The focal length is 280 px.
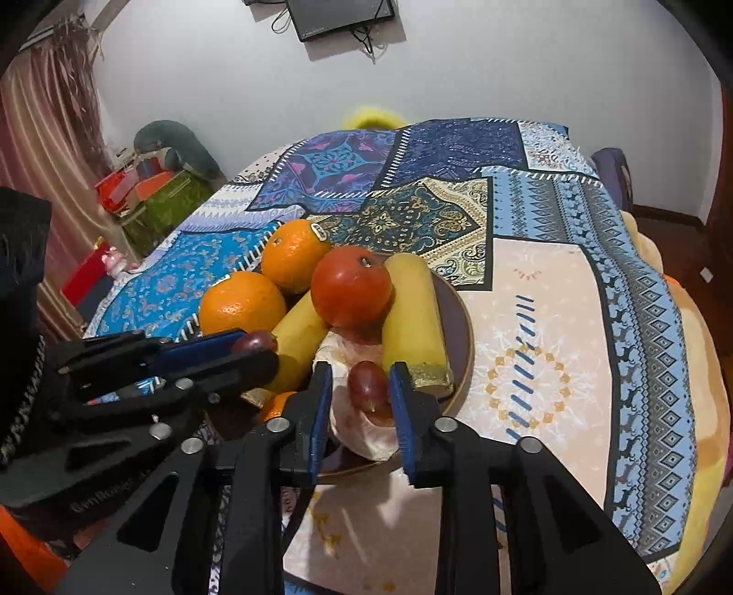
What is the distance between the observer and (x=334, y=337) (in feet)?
0.56

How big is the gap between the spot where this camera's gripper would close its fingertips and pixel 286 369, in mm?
52

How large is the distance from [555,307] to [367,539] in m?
0.19

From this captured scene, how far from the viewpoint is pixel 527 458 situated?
5.9 cm

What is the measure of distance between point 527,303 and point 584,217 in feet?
0.56

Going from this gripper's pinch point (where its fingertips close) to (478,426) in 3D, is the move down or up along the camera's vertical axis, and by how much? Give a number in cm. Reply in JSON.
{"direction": "down", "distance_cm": 3.3}

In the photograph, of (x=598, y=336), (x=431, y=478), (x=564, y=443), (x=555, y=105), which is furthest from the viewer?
(x=555, y=105)

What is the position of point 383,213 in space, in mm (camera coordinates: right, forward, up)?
(29, 310, 102)

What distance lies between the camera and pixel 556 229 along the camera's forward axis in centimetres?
23.1

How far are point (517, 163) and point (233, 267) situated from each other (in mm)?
381

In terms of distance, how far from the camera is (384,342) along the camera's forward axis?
159mm

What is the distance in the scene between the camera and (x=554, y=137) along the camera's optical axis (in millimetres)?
297

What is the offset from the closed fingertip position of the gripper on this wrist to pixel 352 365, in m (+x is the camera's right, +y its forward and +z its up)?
(-0.004, 0.025, 0.002)

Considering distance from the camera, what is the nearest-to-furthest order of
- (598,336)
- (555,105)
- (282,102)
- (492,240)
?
(598,336)
(492,240)
(555,105)
(282,102)

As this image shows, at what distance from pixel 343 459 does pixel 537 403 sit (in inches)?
4.43

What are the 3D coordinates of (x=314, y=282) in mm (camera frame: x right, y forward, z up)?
(-26, 169, 13)

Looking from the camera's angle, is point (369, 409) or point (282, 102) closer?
point (369, 409)

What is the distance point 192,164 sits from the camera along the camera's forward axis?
1.21 meters

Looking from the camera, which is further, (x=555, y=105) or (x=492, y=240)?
(x=555, y=105)

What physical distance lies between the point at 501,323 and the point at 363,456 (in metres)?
0.12

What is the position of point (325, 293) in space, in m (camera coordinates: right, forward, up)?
(-0.018, 0.160, 0.006)

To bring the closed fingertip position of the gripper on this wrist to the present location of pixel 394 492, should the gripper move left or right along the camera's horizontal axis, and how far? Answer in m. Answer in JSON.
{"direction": "right", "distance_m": 0.018}

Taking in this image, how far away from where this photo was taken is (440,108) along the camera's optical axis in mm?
938

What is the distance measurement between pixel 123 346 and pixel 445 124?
0.53 m

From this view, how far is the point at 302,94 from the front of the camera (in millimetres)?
991

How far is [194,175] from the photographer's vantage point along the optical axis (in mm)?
1272

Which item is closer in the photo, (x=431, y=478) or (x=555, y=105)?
(x=431, y=478)
